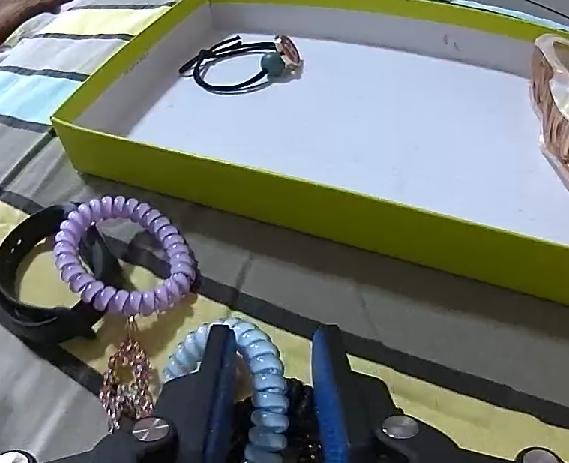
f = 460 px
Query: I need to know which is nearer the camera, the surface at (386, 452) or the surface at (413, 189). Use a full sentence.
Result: Comparing the surface at (386, 452) and the surface at (413, 189), the smaller distance from the camera belongs to the surface at (386, 452).
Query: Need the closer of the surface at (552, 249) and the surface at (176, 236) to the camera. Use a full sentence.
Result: Looking at the surface at (552, 249) and the surface at (176, 236), what sits nearer the lens is the surface at (552, 249).
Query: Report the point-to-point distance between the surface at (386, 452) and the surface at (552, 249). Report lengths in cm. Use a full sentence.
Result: The vector from the surface at (386, 452) to the surface at (552, 249) has a length of 8.9 centimeters.
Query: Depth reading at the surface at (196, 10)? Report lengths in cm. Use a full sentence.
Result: From the viewpoint of this photo, the surface at (196, 10) is 27.1 centimeters away.
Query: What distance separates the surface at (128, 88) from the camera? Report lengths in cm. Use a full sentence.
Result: From the viewpoint of this photo, the surface at (128, 88) is 23.6 centimeters away.
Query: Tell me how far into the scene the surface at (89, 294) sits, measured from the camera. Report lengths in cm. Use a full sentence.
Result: The estimated depth of the surface at (89, 294) from the camera is 14.6 centimeters.
